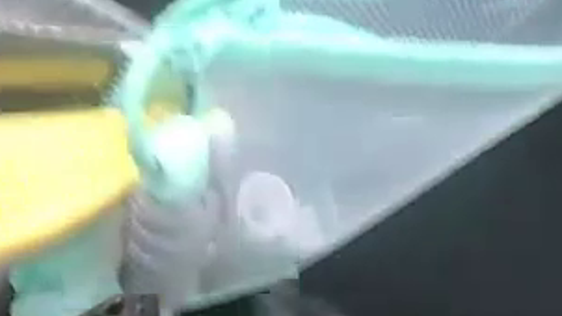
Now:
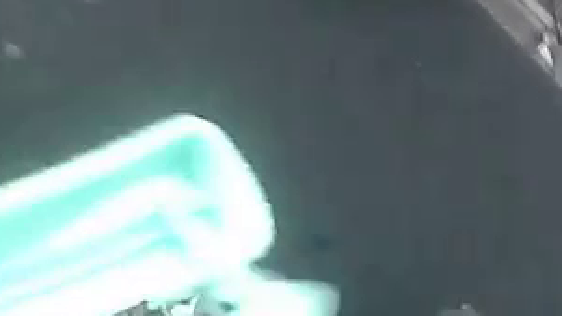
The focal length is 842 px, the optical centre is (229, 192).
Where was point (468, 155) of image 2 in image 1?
out of view
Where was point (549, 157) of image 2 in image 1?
out of view
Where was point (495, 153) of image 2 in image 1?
out of view
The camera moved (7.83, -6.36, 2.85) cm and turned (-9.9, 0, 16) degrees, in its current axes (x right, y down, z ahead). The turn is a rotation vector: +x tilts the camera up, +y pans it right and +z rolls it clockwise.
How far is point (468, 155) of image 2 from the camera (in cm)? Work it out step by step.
Match in image 1: out of view, so can't triangulate
Depth ≈ 40.4 cm
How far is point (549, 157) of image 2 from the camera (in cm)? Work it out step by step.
Match in image 1: out of view, so can't triangulate
Depth ≈ 41.6 cm
